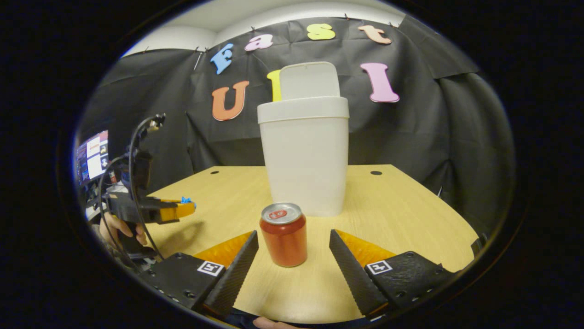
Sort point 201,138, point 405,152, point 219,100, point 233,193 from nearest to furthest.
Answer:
point 233,193
point 405,152
point 219,100
point 201,138

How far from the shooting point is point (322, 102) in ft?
0.838

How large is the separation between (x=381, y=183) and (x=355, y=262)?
499 millimetres

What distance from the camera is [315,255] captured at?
211 mm

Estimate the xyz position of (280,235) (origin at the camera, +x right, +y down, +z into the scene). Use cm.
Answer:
(-1.4, 10.1, 16.4)

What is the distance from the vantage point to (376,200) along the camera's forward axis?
36.7 centimetres

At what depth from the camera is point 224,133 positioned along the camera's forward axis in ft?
2.960

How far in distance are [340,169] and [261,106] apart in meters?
0.228

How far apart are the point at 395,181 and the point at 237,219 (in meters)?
0.573

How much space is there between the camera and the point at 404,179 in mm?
476

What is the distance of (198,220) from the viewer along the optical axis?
318 mm

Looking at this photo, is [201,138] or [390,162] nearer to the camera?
[390,162]

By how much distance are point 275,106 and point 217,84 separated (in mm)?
951

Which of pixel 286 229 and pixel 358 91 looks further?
pixel 358 91

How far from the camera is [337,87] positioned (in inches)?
15.27

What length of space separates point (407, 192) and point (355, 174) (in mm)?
262

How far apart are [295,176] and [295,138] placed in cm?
9.6

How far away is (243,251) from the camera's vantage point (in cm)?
9.6

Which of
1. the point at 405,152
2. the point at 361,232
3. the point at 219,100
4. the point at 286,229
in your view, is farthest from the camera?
the point at 219,100

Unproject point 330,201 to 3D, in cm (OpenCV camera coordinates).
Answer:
(8.7, 9.4, 31.8)

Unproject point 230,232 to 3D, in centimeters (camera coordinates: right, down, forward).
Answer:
(-14.3, 17.5, 28.4)

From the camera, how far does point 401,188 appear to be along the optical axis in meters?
0.405

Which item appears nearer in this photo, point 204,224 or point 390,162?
point 204,224
